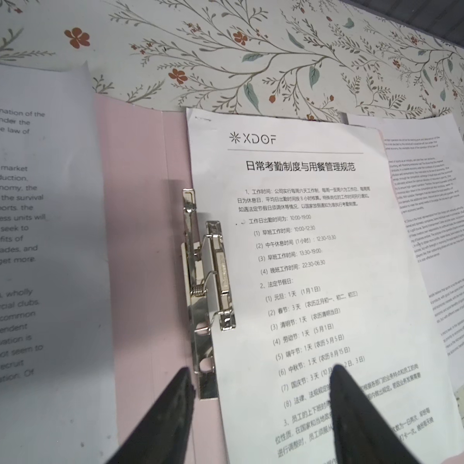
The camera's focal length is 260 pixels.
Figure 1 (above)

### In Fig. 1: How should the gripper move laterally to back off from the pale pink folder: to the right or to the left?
Right.

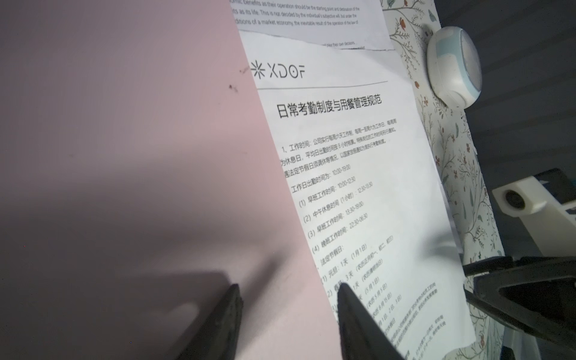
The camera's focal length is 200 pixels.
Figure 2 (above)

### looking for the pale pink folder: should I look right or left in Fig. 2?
Left.

